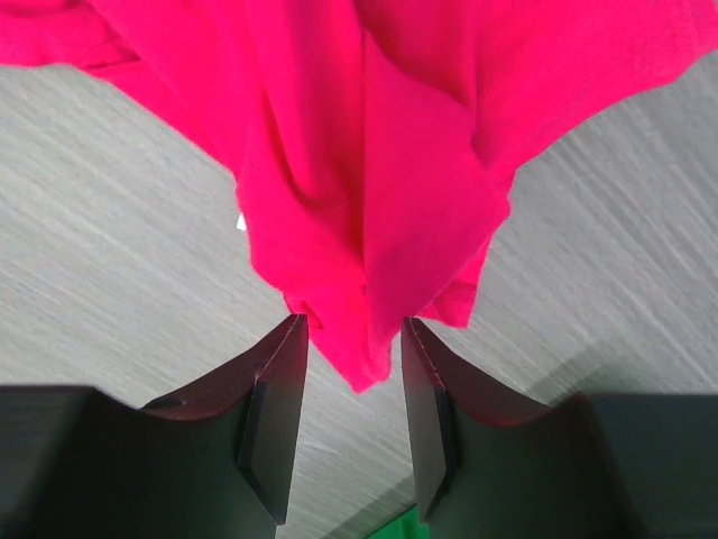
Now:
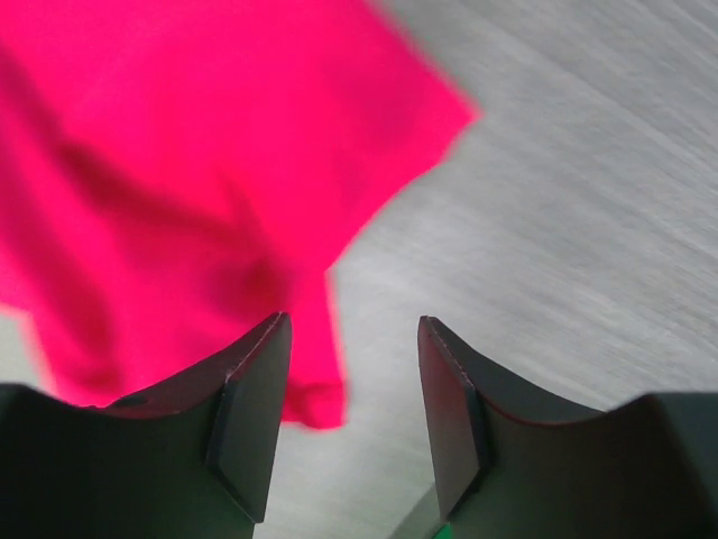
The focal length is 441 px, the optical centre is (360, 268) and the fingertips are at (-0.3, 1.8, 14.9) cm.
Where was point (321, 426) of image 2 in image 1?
[453, 324]
